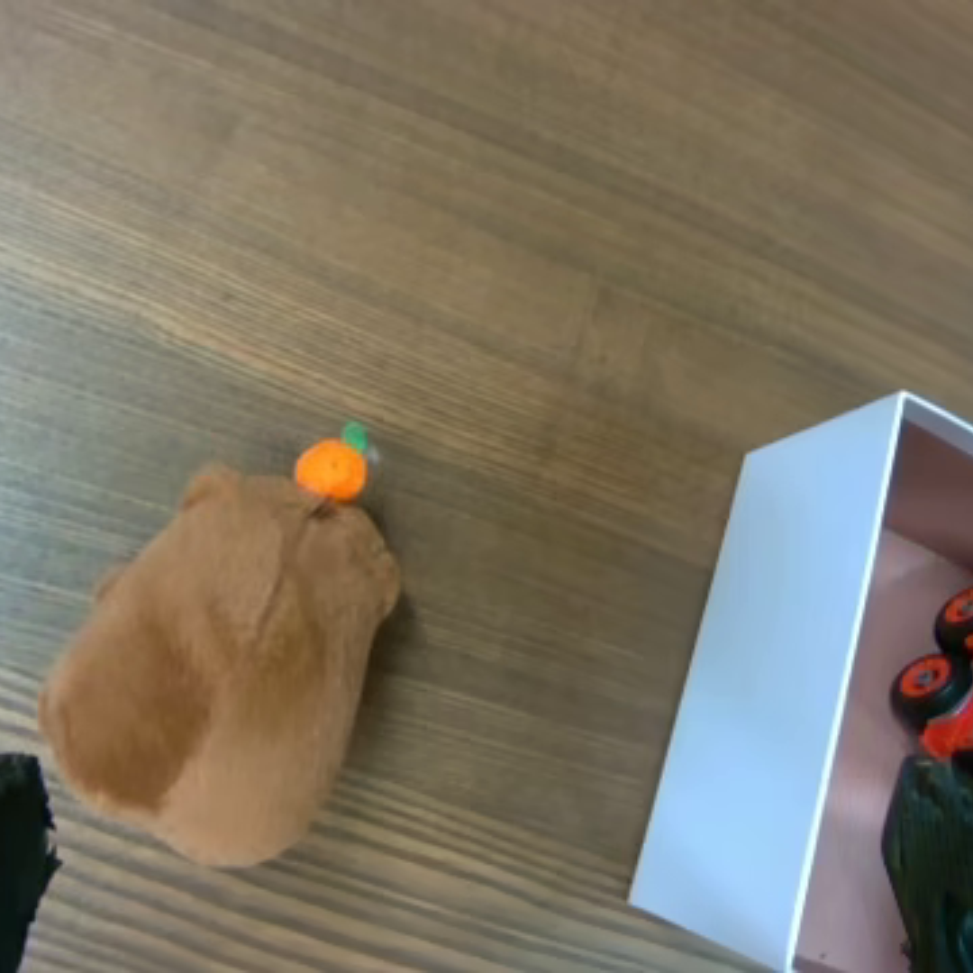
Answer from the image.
Prompt: Using the camera's axis convention (x right, y up, z backward), give the vector in centimetres that goes from the gripper's fingertips to the brown plush.
Response: (-6.8, -2.0, -12.4)

